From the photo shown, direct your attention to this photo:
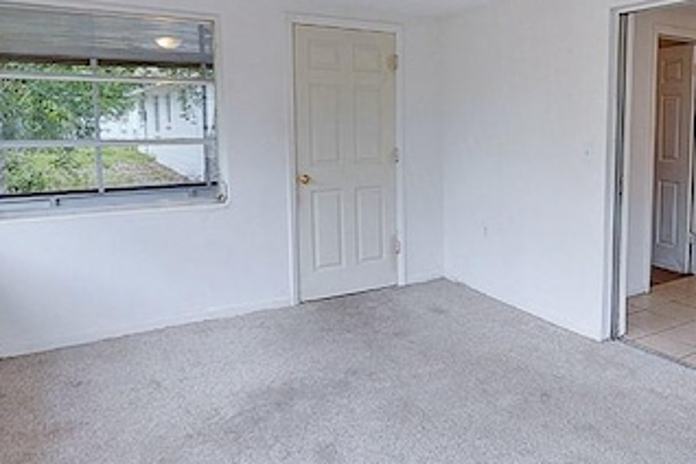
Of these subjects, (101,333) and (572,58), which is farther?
(101,333)

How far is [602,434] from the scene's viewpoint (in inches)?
104

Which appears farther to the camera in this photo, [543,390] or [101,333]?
[101,333]

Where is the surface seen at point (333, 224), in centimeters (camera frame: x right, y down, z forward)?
(-7, -7, 482)

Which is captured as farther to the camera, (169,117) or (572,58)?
(169,117)

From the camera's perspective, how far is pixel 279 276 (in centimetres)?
469

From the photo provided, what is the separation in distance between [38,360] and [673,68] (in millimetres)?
5082

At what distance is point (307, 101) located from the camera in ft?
15.0

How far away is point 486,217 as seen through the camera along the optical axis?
4649 millimetres

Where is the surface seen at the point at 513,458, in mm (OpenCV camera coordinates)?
(693, 924, 2524)

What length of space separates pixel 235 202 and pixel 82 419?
1695mm

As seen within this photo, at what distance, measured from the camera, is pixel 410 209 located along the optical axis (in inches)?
199

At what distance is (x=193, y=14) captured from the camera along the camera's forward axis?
4.16 m

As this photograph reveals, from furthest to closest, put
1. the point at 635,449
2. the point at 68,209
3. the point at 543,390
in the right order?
1. the point at 68,209
2. the point at 543,390
3. the point at 635,449

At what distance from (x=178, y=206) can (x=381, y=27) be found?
2.00 meters

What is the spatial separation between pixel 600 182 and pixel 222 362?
2.46 metres

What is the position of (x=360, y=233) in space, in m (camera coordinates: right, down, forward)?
(0.13, -0.01, 4.93)

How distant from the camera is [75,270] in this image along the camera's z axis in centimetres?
416

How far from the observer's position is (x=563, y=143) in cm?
377

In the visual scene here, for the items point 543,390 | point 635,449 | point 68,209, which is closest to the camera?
point 635,449

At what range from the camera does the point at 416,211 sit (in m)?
5.09

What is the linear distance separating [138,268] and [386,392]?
1954 mm

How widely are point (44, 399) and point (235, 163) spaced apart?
175 centimetres
